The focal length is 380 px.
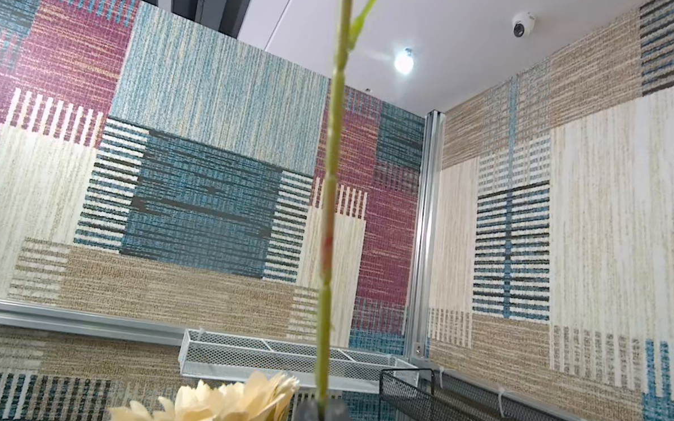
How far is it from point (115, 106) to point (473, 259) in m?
0.718

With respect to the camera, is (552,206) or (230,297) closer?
(552,206)

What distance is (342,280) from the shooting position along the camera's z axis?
813 millimetres

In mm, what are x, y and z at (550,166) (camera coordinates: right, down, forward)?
(352, -68, 646)

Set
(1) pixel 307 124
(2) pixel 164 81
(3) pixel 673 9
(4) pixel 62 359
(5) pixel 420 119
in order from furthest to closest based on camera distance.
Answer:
1. (5) pixel 420 119
2. (1) pixel 307 124
3. (2) pixel 164 81
4. (4) pixel 62 359
5. (3) pixel 673 9

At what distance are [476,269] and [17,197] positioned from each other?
2.641 feet

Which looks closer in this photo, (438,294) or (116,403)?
(116,403)

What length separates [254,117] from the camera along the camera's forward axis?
76.1 centimetres

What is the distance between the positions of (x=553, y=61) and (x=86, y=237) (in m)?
0.842

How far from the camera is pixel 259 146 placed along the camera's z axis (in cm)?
75.9

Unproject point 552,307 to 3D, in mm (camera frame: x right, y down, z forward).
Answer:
(332, 141, 605)

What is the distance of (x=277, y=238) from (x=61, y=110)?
1.392 feet

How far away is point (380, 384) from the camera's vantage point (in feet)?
2.297

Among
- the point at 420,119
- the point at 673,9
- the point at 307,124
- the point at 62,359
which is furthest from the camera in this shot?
the point at 420,119

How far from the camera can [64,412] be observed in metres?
0.578

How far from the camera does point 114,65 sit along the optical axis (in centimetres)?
65.6

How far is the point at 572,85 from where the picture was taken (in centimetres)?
63.6

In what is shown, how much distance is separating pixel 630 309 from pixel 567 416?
0.509ft

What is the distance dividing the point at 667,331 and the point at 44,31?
988 millimetres

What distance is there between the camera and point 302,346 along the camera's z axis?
2.403 ft

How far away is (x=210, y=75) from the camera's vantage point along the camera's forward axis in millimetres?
730

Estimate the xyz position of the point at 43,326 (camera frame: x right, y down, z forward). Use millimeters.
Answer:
(-447, 165, 558)

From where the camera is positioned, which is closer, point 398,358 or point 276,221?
point 276,221
